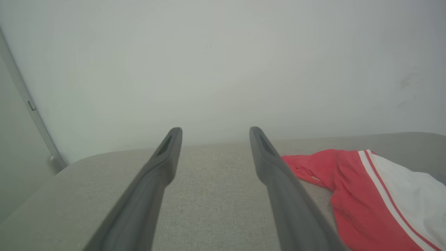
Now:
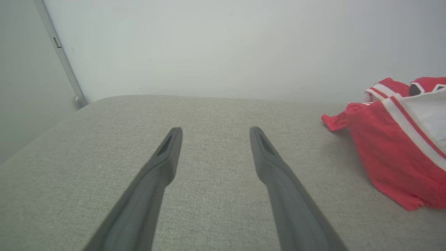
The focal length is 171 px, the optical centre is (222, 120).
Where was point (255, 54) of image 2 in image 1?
[225, 99]
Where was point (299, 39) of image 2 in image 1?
[262, 83]
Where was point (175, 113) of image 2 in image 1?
hidden
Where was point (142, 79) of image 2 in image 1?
[120, 131]
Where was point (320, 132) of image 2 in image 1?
hidden
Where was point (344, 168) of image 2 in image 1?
hidden
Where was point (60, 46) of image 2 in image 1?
[35, 109]
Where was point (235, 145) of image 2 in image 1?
[210, 201]
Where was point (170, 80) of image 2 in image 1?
[148, 130]
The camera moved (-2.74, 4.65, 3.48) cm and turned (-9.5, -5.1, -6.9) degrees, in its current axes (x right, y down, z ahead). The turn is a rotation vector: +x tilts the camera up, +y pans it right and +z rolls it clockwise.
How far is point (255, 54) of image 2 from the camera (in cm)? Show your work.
Same point in image 1: (225, 99)
Lens distortion: small
With the camera's turn undone = (225, 99) rotated by (9.5, 5.1, 6.9) degrees = (245, 71)
Shift in y = 71 − 54 = 17 px
Pixels from centre = 71 − 120 = -49 px
Depth = (focal length × move down − pixels from centre × move ahead) / shift = (171 × 4.65 − (-49) × 3.48) / 17 = (795.15 − (-170.52)) / 17 = 965.67 / 17 = 56.8 cm
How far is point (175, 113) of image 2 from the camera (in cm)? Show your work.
Same point in image 1: hidden, so can't triangulate
Depth by eye ≈ 36.4 cm
